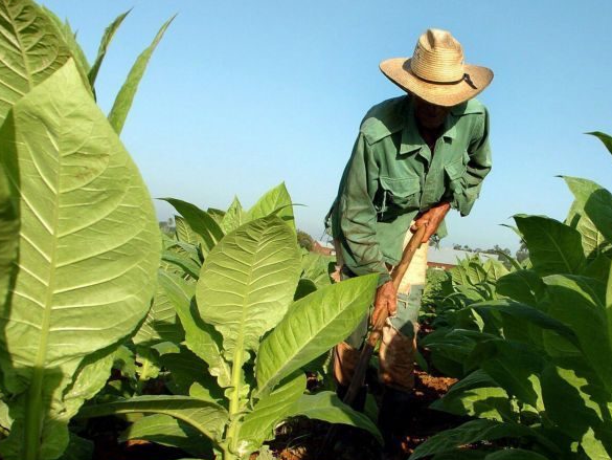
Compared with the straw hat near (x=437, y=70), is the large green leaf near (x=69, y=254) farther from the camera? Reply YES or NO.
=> NO
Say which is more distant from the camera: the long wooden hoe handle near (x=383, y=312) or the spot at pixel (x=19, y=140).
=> the long wooden hoe handle near (x=383, y=312)
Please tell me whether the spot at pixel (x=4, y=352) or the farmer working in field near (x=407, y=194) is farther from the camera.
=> the farmer working in field near (x=407, y=194)
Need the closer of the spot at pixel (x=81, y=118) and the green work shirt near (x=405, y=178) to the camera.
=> the spot at pixel (x=81, y=118)
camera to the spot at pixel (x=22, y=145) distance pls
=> 1.20 meters
